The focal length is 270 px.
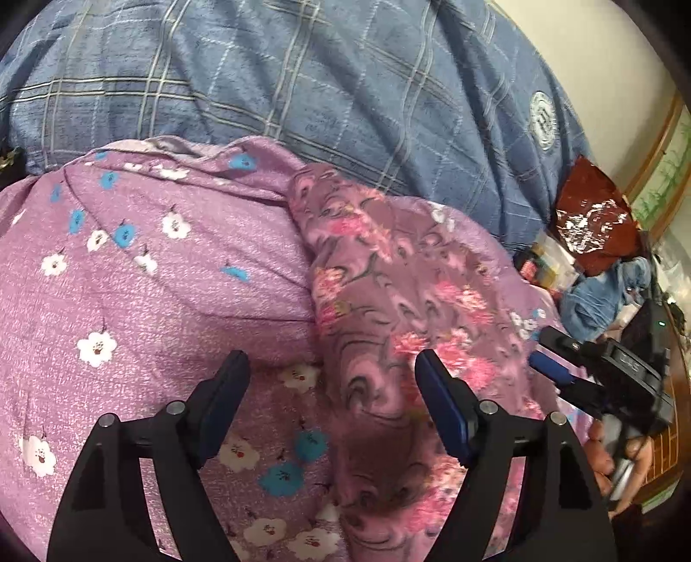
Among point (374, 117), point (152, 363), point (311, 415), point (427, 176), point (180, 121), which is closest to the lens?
point (152, 363)

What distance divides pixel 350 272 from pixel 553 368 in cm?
23.5

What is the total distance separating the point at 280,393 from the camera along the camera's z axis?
13.5 cm

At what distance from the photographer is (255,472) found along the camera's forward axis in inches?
4.02

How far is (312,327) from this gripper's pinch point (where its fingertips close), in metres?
0.044

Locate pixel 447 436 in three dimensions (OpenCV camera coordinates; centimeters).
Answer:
(3.9, 5.2, 7.2)

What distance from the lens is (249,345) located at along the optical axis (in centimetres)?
14.4

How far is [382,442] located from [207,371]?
91 mm

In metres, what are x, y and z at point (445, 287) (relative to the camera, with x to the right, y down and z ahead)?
(0.093, 0.004, 0.203)

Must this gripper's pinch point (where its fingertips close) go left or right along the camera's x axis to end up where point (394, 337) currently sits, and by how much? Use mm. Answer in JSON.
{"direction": "right", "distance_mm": 32}

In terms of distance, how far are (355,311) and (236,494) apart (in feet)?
0.361

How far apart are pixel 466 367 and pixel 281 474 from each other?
121mm

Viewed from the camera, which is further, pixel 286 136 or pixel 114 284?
pixel 286 136

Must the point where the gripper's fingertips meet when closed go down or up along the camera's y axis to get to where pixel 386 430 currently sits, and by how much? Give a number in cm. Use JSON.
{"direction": "down", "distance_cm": 3.2}

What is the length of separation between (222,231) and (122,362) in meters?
0.118

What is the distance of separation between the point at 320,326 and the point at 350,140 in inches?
8.62

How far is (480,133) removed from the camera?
0.293m

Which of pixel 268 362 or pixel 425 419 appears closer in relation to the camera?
pixel 425 419

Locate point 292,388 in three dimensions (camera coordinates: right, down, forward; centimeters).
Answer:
(-2.2, 5.9, 14.0)

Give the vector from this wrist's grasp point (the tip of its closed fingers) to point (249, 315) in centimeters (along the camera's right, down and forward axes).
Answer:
(-5.0, -1.5, 2.5)

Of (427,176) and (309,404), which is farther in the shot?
(427,176)

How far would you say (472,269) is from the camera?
23.4cm

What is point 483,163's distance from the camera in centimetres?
31.7

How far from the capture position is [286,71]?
19.9 centimetres

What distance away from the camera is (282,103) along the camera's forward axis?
0.217m

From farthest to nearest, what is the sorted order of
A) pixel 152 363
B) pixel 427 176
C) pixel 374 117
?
pixel 427 176 > pixel 374 117 > pixel 152 363

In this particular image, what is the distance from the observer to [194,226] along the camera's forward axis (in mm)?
178
